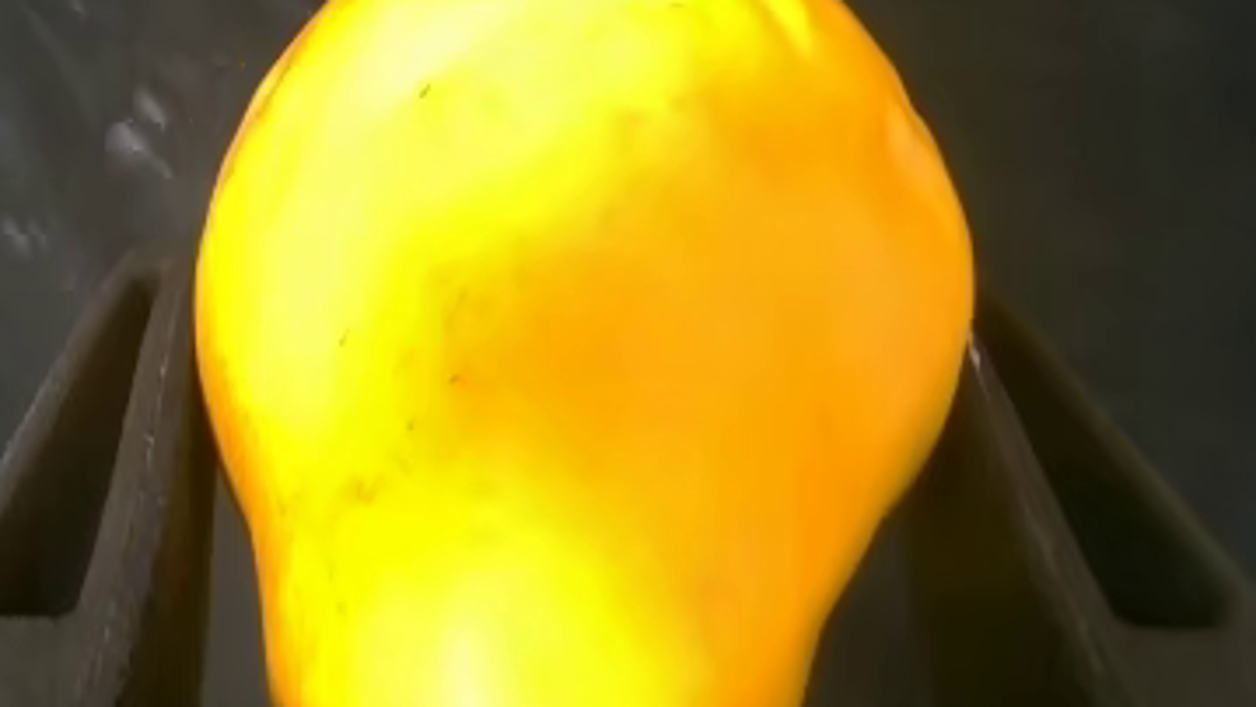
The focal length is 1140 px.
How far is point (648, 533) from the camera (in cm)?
6.9
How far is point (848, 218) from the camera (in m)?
0.079
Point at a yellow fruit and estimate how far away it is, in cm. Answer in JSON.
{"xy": [589, 264], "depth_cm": 7.1}
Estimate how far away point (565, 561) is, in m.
0.067
